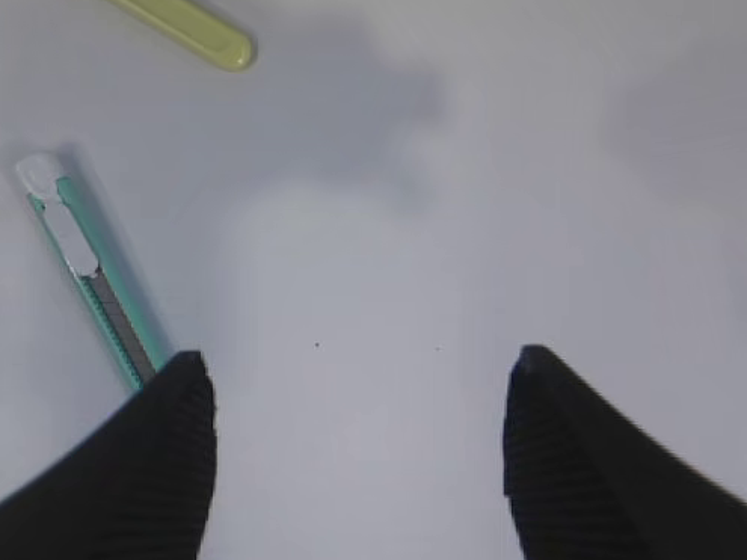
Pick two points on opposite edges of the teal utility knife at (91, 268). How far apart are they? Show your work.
True size ≈ 1.6 cm
Endpoints: (73, 279), (112, 257)
Size in pixels = √((112 − 73)² + (279 − 257)²) = 45 px
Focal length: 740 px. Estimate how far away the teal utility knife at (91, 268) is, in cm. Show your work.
Distance = focal length × true size / size in pixels = 740 × 1.6 / 45 = 26.3 cm
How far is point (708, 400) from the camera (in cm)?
29.9
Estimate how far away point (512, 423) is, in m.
0.11
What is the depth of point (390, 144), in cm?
29.0
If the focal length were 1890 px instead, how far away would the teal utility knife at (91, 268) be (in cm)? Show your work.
Distance = focal length × true size / size in pixels = 1890 × 1.6 / 45 = 67.2 cm
